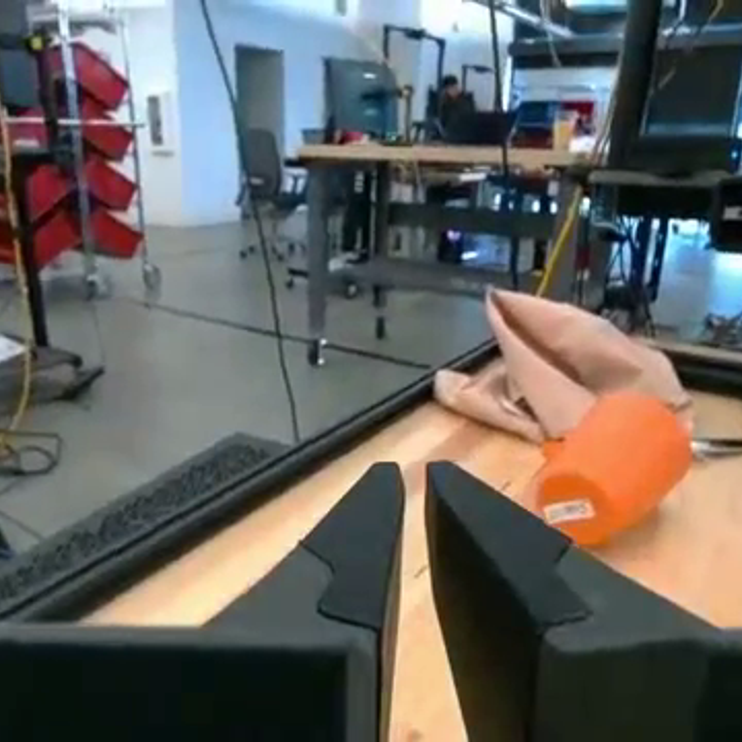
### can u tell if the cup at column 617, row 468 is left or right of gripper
right

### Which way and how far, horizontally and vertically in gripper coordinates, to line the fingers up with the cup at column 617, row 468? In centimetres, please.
right by 15.0 and down by 13.4

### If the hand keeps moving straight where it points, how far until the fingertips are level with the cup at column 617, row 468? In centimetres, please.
26.5

